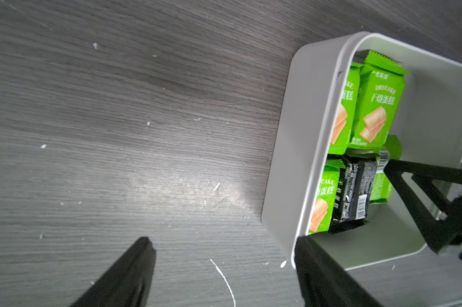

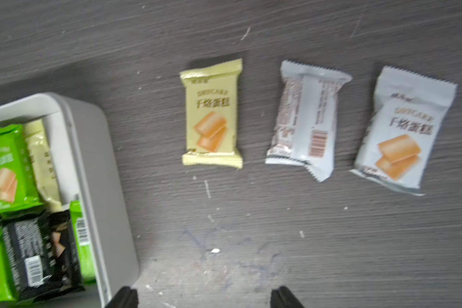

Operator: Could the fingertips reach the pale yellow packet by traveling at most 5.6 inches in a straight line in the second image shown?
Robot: Nope
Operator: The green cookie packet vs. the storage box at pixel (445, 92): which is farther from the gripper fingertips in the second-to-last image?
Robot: storage box
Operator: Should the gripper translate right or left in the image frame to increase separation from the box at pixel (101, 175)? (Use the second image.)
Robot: right
